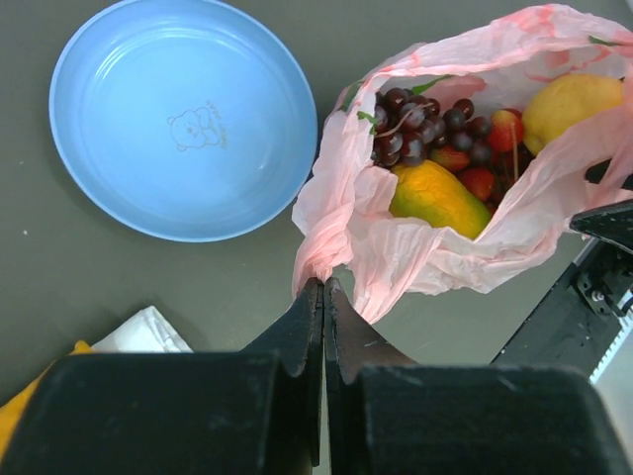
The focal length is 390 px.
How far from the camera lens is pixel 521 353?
432 mm

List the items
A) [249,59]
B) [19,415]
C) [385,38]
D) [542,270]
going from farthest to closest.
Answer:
[542,270], [385,38], [249,59], [19,415]

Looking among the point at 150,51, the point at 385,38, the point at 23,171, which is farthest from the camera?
the point at 385,38

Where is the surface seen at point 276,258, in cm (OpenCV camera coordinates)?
(-4.0, 1.8, 34.5)

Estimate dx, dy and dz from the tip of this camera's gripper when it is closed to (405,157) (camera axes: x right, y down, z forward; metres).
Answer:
(0.067, -0.085, 0.167)

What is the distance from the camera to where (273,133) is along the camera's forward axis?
1.135 feet

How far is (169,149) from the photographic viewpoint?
31.6 centimetres

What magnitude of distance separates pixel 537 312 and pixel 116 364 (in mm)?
498

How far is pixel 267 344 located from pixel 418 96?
29.1 centimetres

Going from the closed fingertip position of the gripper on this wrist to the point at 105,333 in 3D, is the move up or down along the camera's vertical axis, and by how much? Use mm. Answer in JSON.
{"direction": "down", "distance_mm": 55}

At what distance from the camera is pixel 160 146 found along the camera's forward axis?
31.4 centimetres

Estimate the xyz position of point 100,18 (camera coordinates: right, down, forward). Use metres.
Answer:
(-0.166, -0.164, 0.286)

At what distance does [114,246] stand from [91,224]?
0.079 ft

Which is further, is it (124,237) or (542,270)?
(542,270)

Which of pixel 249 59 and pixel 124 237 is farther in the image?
pixel 249 59

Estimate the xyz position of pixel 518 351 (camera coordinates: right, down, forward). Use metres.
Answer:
(0.222, 0.128, 0.432)

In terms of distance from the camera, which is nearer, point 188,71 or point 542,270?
point 188,71

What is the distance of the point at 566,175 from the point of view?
29.9cm

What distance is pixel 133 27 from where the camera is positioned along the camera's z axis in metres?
0.302

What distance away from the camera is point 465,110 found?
348mm

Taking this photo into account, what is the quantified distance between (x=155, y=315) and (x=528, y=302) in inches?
15.62

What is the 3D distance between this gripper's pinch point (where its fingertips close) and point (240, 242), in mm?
200

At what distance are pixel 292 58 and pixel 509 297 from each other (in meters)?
0.342

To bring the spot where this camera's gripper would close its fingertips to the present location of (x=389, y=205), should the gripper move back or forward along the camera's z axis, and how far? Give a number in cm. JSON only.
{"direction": "forward", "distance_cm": 17.6}

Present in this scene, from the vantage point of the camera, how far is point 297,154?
1.132 ft

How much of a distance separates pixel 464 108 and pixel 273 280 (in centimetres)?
23.1

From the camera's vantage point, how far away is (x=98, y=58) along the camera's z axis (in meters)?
0.294
